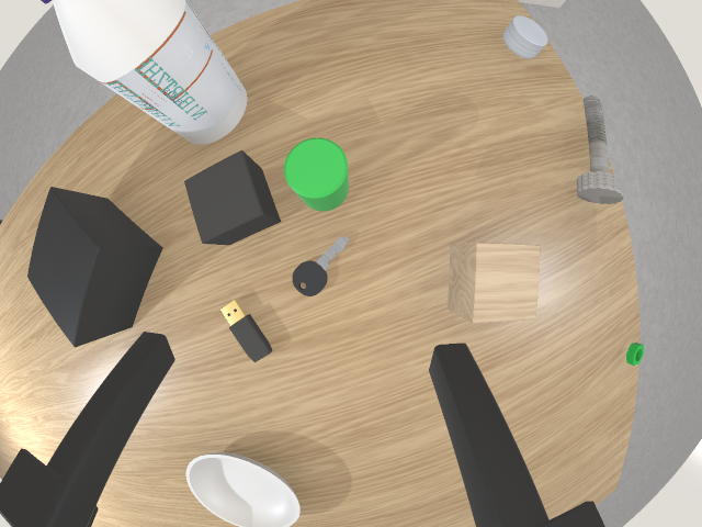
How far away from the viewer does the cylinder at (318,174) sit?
Around 119 mm.

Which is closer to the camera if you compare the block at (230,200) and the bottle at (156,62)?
The bottle.

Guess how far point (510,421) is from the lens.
Around 168 mm.

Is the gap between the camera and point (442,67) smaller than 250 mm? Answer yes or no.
Yes.

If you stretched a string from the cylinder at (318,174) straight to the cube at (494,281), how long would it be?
Around 96 mm.

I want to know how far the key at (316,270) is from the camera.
Around 160 mm.

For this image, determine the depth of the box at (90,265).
Around 103 mm.

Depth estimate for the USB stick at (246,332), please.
Around 157 mm.

